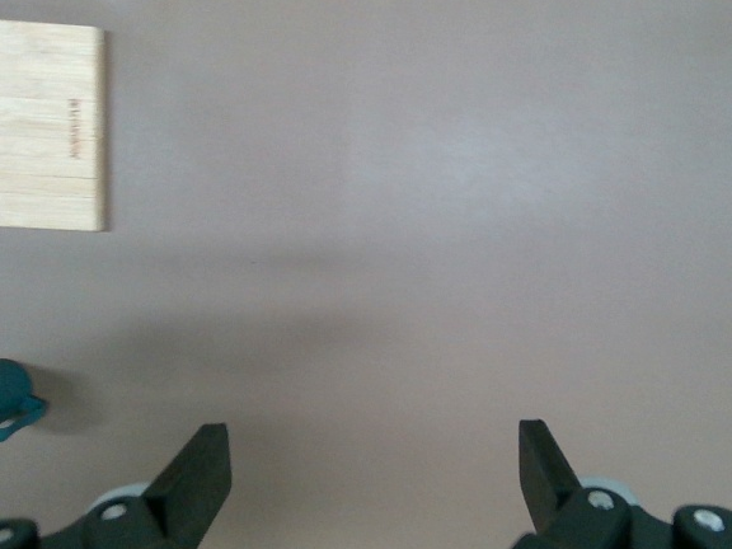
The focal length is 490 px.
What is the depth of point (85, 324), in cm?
61.2
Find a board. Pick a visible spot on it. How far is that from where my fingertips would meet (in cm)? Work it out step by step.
Where the fingertips would meet: pixel (377, 427), depth ≈ 16.4 cm
Board: pixel (52, 62), depth ≈ 56.7 cm
Ahead = object depth - fingertip depth = 56.7 - 16.4 = 40.3 cm
Right of the fingertips ≈ -40.5 cm
Down from the fingertips ≈ -27.6 cm
Total distance = √(ahead² + right² + down²) = √(40.3² + (-40.5)² + (-27.6)²) = 63.5 cm
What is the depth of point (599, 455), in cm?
64.7
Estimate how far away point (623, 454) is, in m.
0.648
